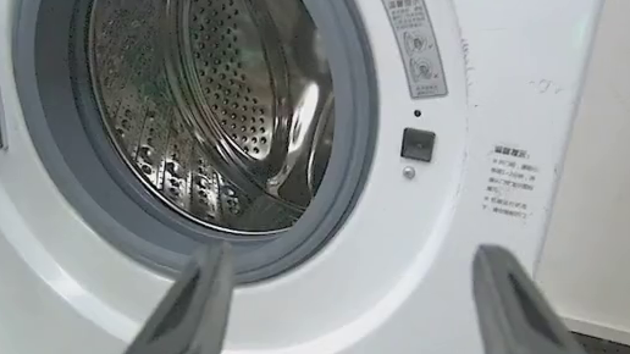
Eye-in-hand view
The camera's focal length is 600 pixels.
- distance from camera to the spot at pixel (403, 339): 0.458 m.
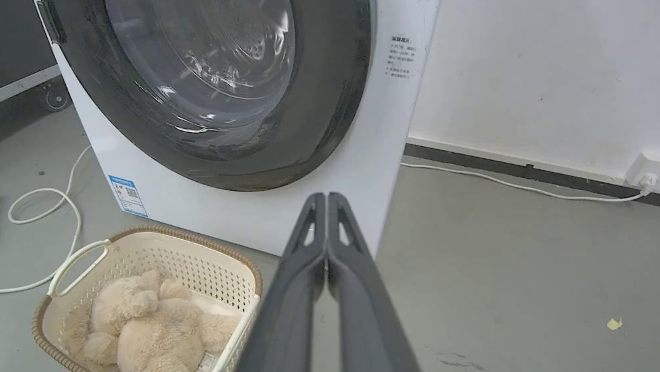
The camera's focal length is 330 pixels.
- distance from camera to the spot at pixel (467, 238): 0.818 m.
